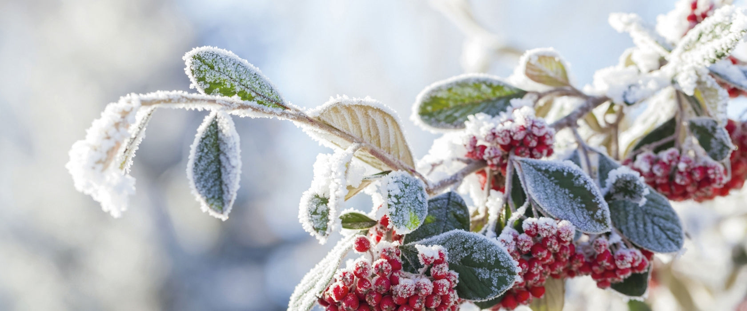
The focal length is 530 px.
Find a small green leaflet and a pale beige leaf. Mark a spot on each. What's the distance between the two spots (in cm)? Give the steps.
Small green leaflet: pixel (470, 264), depth ≈ 20.3 cm
Pale beige leaf: pixel (365, 129), depth ≈ 22.3 cm
Difference across the image ≈ 6.6 cm
Depth difference = 22.3 − 20.3 = 2.0 cm
Straight-line distance = √(difference across the image² + depth difference²) = √(6.6² + 2.0²) = 6.9 cm
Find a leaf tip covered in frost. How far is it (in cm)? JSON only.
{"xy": [215, 165], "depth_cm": 18.1}
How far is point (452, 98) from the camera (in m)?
0.292
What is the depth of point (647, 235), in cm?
24.5
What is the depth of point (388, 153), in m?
0.229
